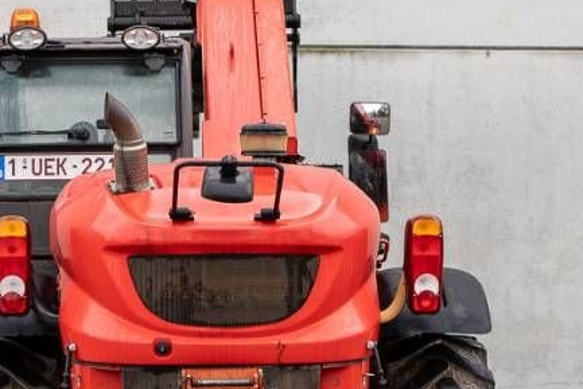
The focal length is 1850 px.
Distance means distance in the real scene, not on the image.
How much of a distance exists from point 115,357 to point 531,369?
776cm

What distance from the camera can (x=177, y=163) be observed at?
7.41 metres

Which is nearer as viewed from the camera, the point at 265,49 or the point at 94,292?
the point at 94,292

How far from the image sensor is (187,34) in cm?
1090

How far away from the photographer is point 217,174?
7.32m

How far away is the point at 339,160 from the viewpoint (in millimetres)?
13934

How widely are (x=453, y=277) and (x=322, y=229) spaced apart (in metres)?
1.16

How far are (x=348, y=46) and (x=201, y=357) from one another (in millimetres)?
7572

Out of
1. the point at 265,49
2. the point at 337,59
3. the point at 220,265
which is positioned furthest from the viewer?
the point at 337,59

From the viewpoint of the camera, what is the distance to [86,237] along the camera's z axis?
702 centimetres

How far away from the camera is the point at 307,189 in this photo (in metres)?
7.41

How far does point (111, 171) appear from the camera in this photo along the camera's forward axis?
7489 mm

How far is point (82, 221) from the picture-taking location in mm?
7105

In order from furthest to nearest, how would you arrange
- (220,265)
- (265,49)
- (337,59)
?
(337,59), (265,49), (220,265)

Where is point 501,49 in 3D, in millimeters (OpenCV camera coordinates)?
(1612, -1116, 14347)

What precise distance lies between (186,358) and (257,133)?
121 centimetres

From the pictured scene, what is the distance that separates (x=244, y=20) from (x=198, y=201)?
301 cm

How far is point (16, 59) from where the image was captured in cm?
934

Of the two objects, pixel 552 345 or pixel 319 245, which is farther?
pixel 552 345

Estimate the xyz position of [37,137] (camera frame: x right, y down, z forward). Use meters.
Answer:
(-1.29, -0.29, 9.36)

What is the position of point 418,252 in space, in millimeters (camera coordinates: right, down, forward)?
(506, 232, 7429)

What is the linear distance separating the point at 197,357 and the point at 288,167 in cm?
120

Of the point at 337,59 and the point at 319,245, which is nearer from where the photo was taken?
the point at 319,245
